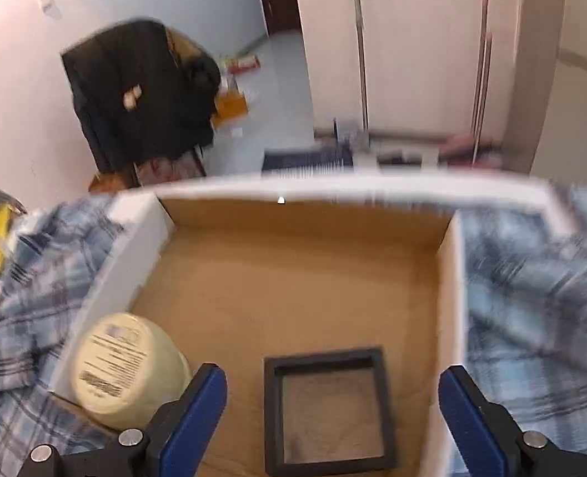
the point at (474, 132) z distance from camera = 122 cm
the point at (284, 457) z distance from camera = 15 cm
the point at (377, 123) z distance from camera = 157 cm
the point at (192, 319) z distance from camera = 23 cm
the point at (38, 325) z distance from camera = 24 cm
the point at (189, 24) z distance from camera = 240 cm
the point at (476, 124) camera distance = 119 cm
